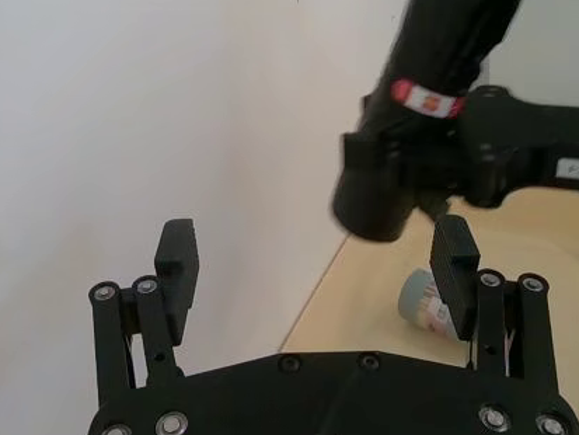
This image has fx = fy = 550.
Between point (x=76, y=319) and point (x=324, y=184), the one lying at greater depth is point (x=324, y=184).
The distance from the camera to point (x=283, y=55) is 0.432 m.
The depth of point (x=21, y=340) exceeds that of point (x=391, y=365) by 0.103 m.
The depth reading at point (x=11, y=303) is 0.230 m.
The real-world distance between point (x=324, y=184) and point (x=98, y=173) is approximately 0.300 m.
